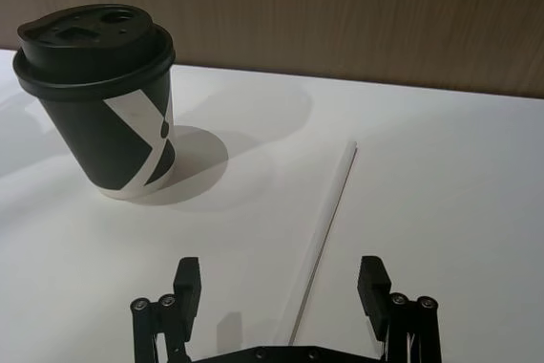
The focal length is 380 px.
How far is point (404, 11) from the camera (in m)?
0.32
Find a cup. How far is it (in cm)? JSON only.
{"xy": [95, 62], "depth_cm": 19.5}
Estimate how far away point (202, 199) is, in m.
0.27
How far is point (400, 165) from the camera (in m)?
0.30
